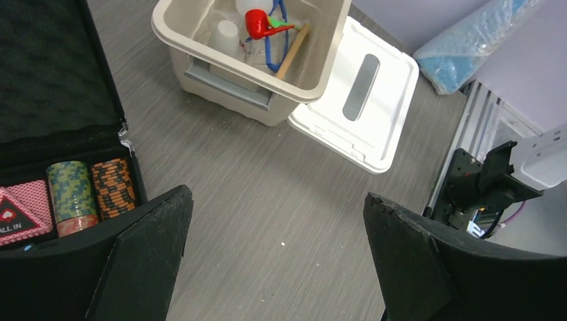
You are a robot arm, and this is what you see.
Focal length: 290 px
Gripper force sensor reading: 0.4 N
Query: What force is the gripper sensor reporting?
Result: The gripper force sensor is reporting 0.4 N.
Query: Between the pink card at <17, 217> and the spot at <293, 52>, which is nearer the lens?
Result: The pink card.
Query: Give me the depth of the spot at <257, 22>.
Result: 43.9 centimeters.
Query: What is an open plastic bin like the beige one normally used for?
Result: It is normally used for storing and carrying things.
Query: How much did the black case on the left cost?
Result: I can't tell from the photo how much the black case cost.
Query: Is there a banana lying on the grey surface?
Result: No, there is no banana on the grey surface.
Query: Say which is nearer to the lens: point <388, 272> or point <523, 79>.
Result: Point <388, 272>.
